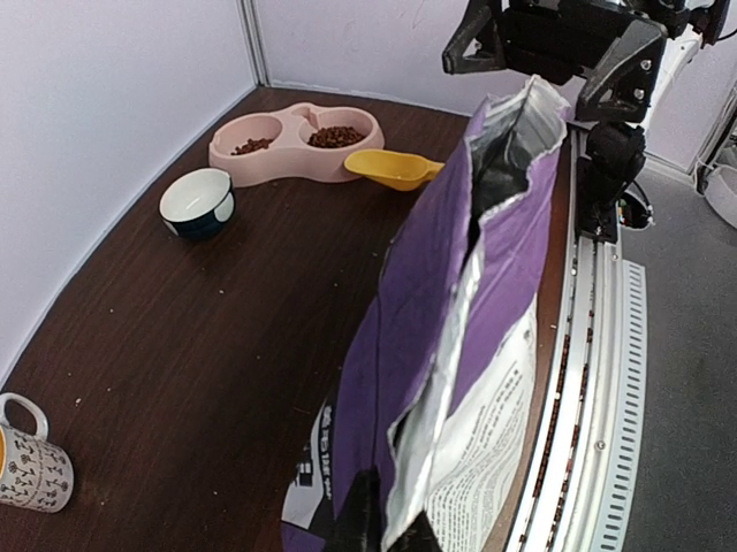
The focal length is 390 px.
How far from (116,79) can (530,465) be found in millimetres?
812

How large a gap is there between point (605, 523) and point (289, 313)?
1.411 feet

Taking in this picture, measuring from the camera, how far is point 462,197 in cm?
10.0

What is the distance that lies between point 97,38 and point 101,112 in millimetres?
127

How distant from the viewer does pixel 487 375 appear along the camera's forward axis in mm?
142

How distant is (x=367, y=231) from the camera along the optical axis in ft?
1.727

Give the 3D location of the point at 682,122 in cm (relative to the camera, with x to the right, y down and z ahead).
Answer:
(59.0, -32.2, 54.6)

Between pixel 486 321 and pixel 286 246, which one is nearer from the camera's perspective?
pixel 486 321

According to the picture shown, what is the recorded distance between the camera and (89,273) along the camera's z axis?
50.5cm

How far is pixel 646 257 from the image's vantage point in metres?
0.491

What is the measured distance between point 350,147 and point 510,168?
0.486 m

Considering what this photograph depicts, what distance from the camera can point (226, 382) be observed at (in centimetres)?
40.7

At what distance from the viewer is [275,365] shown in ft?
1.375

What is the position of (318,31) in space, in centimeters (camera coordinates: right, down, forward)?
(-13.1, -55.6, 70.8)

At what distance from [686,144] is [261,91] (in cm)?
93.3

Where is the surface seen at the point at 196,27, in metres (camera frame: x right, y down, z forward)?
(-0.364, -0.521, 0.593)

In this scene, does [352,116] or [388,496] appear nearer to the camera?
[388,496]

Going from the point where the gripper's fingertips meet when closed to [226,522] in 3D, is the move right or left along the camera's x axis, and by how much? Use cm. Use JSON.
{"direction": "left", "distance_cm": 15.4}

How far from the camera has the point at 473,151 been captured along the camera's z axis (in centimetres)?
11.2

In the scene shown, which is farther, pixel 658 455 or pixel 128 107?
pixel 128 107

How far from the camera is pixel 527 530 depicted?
1.022 ft

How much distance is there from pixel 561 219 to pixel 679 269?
8.40 inches

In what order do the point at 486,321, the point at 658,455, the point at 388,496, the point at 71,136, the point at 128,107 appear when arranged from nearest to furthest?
1. the point at 388,496
2. the point at 486,321
3. the point at 658,455
4. the point at 71,136
5. the point at 128,107

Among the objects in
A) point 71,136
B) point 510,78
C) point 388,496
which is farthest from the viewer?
point 510,78

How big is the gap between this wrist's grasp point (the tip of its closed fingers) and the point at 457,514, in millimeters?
68

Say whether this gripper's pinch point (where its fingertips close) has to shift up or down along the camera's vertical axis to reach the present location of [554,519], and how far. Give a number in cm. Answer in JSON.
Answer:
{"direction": "down", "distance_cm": 18.1}

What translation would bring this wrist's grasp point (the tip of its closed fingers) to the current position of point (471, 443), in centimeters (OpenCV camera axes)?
(3.5, 0.8, 4.8)
